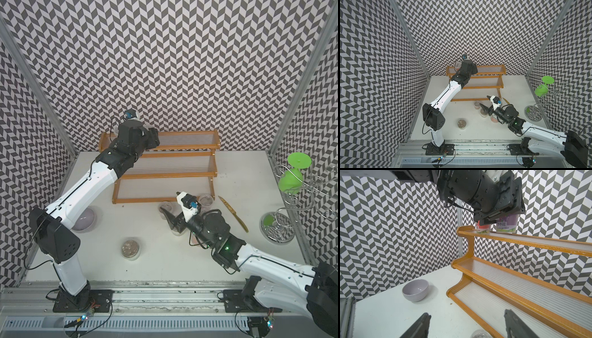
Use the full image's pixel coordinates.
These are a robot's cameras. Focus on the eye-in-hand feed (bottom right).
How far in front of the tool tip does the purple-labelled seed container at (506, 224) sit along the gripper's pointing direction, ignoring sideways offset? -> Around 194 millimeters to go.
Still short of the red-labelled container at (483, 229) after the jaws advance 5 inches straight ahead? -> Yep
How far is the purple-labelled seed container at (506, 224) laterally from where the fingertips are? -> 115 millimeters right, approximately.
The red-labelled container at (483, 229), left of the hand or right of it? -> I'd say right.
